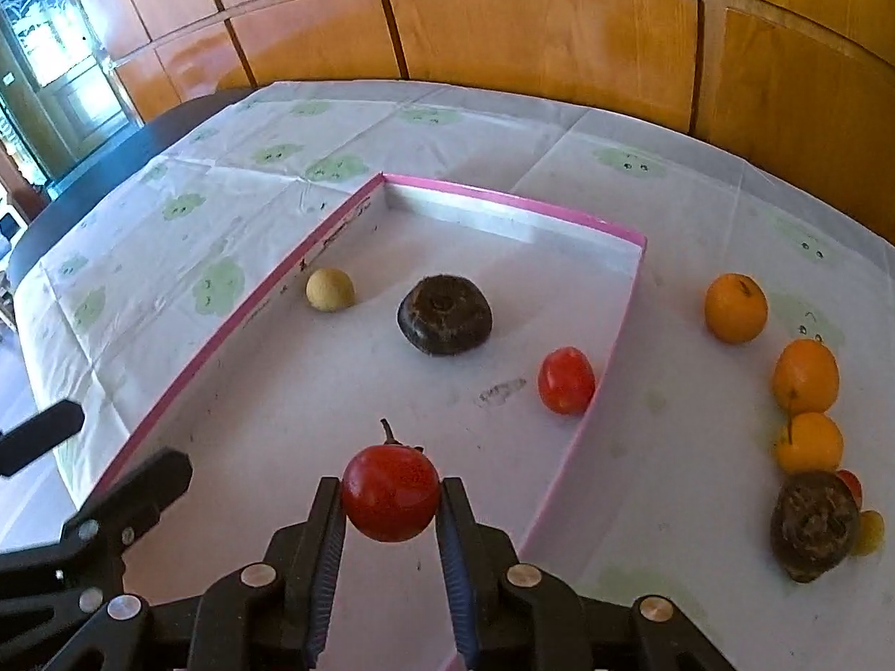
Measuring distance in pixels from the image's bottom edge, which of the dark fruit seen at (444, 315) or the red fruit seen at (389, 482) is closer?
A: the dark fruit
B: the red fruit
B
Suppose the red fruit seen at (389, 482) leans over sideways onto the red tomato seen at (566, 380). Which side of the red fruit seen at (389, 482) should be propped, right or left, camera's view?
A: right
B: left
A
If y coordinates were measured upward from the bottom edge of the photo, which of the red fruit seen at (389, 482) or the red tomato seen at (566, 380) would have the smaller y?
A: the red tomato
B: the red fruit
B
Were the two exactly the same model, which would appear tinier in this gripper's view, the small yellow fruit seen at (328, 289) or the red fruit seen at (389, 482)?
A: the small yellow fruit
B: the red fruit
A
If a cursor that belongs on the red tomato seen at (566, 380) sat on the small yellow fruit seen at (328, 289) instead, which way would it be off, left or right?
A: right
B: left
B
